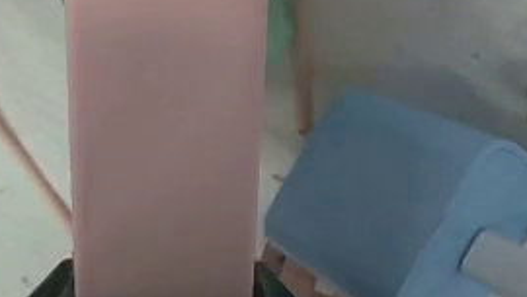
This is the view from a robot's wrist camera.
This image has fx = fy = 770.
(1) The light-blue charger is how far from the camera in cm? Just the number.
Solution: 14.7
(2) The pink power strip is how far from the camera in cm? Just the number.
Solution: 9.9
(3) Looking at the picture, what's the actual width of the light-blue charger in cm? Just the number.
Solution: 4.1
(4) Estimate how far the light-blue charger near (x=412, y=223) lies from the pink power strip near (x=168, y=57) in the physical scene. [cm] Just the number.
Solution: 7.1
